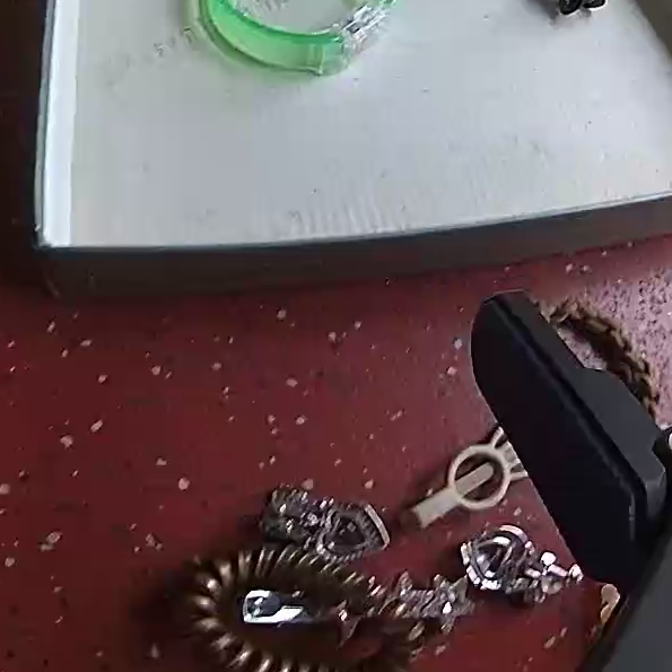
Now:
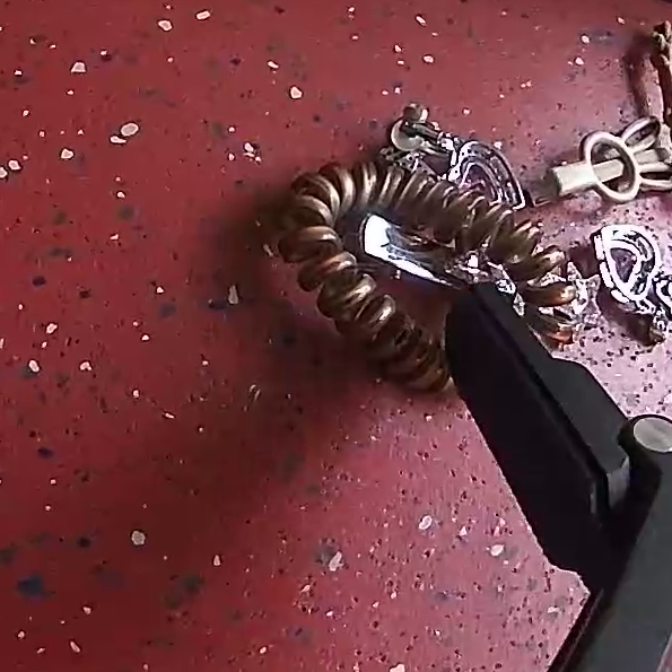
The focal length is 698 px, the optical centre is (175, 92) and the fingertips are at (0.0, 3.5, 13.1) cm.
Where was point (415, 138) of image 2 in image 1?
[282, 519]
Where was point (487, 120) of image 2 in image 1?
[358, 464]
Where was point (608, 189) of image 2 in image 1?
[473, 502]
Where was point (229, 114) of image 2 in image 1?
[130, 512]
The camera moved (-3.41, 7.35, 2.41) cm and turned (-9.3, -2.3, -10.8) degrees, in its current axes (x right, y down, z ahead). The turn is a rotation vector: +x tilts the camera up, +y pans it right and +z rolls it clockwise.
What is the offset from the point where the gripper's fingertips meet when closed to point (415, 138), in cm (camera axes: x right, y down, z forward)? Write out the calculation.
Same point in image 1: (282, 519)
Lens distortion: too large to triangulate
Estimated depth ~ 14.0 cm
Right of the camera ~ 5.0 cm
Down from the camera ~ 1.0 cm
Offset = (right, down, depth) - fingertips = (5.0, 1.0, 14.0) - (0.0, 3.5, 13.1) = (5.0, -2.5, 0.9) cm
Would the fingertips close on that exact spot? no
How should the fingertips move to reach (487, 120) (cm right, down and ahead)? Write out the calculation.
Same point in image 1: (358, 464)
Lens distortion: too large to triangulate
Estimated depth ~ 15.1 cm
Right of the camera ~ 7.2 cm
Down from the camera ~ 0.7 cm
Offset = (right, down, depth) - fingertips = (7.2, 0.7, 15.1) - (0.0, 3.5, 13.1) = (7.2, -2.8, 2.0) cm
Would the fingertips close on that exact spot? no
